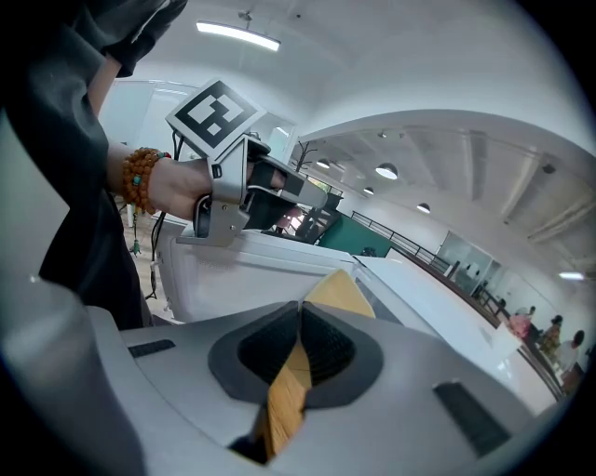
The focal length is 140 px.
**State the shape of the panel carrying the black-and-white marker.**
Square

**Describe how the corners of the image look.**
Dark, with heavy fisheye vignetting

**Using depth, how far is the point at (x=341, y=293) from the point at (x=234, y=271)?**
Around 0.171 m

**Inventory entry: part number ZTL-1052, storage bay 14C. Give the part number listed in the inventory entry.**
ZTL-1052

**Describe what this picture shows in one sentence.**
A wide-angle view from a gripper holding a flat yellowish-brown piece, with a person's arm wearing a beaded bracelet and a device bearing a black-and-white marker, in a bright indoor space with people in the background.

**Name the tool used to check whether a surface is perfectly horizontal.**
A spirit level

